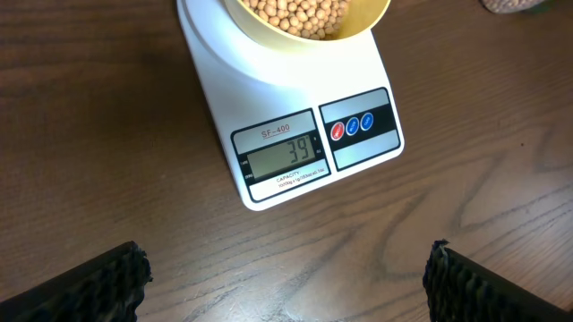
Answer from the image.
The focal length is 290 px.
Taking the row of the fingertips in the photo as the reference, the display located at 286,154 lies above it.
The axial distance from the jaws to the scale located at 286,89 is 15.3 centimeters.
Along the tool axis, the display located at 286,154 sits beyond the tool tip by 13.1 centimeters.
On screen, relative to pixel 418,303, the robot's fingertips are higher.
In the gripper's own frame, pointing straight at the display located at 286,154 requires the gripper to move down.
